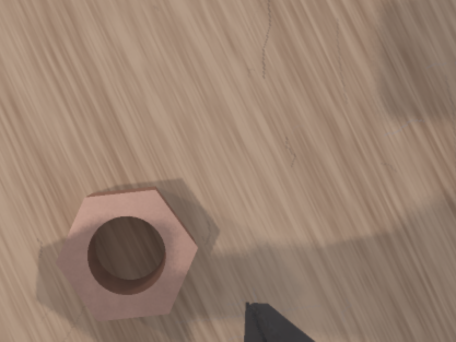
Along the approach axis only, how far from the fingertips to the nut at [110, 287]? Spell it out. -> Twenty-six millimetres
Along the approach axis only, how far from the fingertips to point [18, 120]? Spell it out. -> Forty-nine millimetres
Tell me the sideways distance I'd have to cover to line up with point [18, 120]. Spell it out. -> Left thirty-four millimetres
